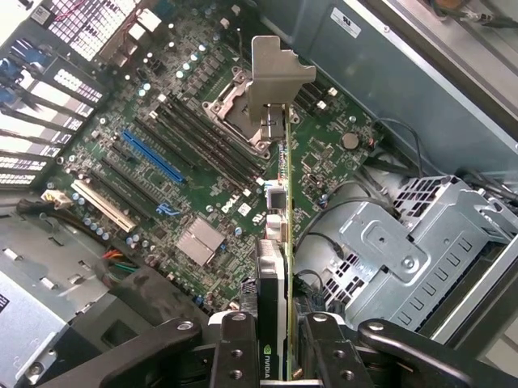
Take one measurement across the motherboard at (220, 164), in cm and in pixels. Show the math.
True size ≈ 28.9 cm
Opposite edges: (114, 73), (299, 232)
Size in pixels = sqrt((299 - 114)^2 + (232 - 73)^2) = 244 px
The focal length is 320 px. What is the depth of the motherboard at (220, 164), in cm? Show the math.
Depth = focal length * true size / size in pixels = 320 * 28.9 / 244 = 37.9 cm
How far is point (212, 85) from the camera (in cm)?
38.1
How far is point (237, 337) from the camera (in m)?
0.095
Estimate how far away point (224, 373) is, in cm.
7.6
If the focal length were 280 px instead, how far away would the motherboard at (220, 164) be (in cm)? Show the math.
Depth = focal length * true size / size in pixels = 280 * 28.9 / 244 = 33.2 cm
